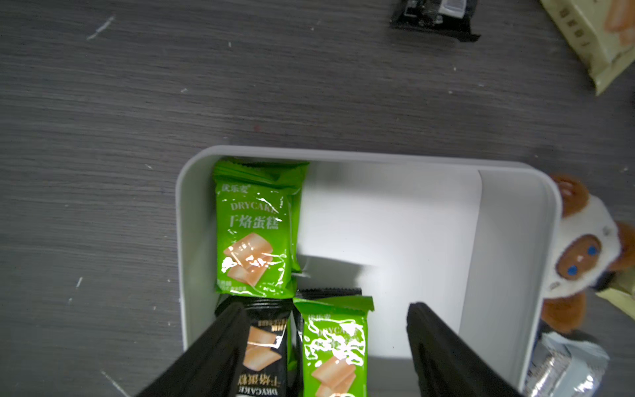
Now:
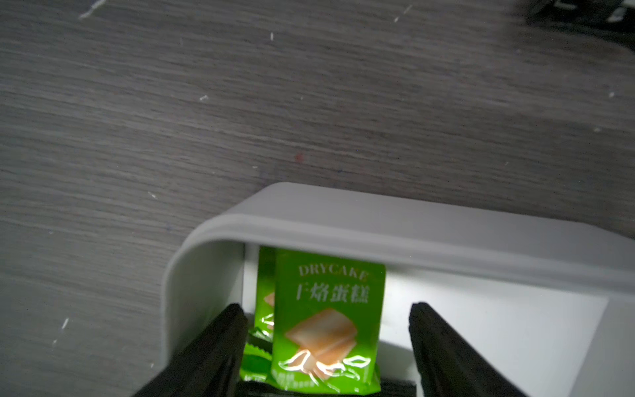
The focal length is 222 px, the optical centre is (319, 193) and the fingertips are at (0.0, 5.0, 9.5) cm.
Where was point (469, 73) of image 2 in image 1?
[364, 61]
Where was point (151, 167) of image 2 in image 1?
[147, 145]
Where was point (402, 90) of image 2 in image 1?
[322, 75]
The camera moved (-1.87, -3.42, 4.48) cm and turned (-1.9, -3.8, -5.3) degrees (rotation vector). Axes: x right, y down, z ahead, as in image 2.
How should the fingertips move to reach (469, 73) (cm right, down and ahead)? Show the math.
Match in image 1: (364, 61)
Lens distortion: small
Without the rotation = (364, 61) rotated by (1.9, 3.8, 5.3) degrees = (394, 54)
Disparity in x = 394 − 469 = -75 px
Pixels from centre = 394 − 319 = 75 px
Depth = (focal length × move right − pixels from centre × move ahead) / disparity = (222 × (-1.87) − 75 × 4.48) / (-75) = (-415.14 − 336) / (-75) = -751.14 / (-75) = 10.0 cm
Right of the camera ≈ 6.8 cm
Down from the camera ≈ -5.1 cm
From the fingertips = (right, down, depth) − fingertips = (6.8, -5.1, 10.0) − (0.0, 5.0, 9.5) = (6.8, -10.1, 0.5) cm
Between the fingers? no
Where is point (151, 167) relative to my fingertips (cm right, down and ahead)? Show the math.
Match in image 1: (147, 145)
Lens distortion: small
Without the rotation = (147, 145) rotated by (1.9, 3.8, 5.3) degrees = (173, 125)
Disparity in y = 125 − 167 = -42 px
Pixels from centre = 125 − 193 = -68 px
Depth = (focal length × move down − pixels from centre × move ahead) / disparity = (222 × (-3.42) − (-68) × 4.48) / (-42) = (-759.24 − (-304.64)) / (-42) = -454.6 / (-42) = 10.8 cm
Right of the camera = (x − centre x) × depth / focal length = (151 − 319) × 10.8 / 222 = -8.2 cm
Down from the camera = (y − centre y) × depth / focal length = (167 − 193) × 10.8 / 222 = -1.3 cm
From the fingertips = (right, down, depth) − fingertips = (-8.2, -1.3, 10.8) − (0.0, 5.0, 9.5) = (-8.2, -6.3, 1.3) cm
Between the fingers? no
